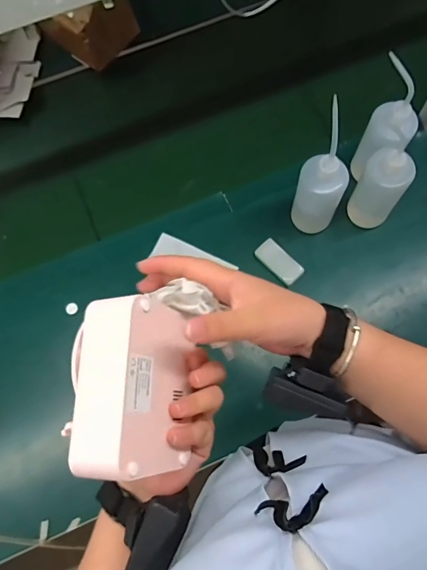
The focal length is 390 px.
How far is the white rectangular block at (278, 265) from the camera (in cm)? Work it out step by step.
Edges: (260, 245), (297, 279)
Physical size ≈ 9.3 cm
Size in pixels = √((297 - 260)² + (279 - 245)²) = 50 px
Depth = focal length · physical size / size in pixels = 390 · 9.3 / 50 = 72.5 cm
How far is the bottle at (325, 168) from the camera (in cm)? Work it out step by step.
Edges: (336, 94), (307, 234)
Physical size ≈ 22.8 cm
Size in pixels = √((336 - 307)² + (234 - 94)²) = 143 px
Depth = focal length · physical size / size in pixels = 390 · 22.8 / 143 = 62.2 cm
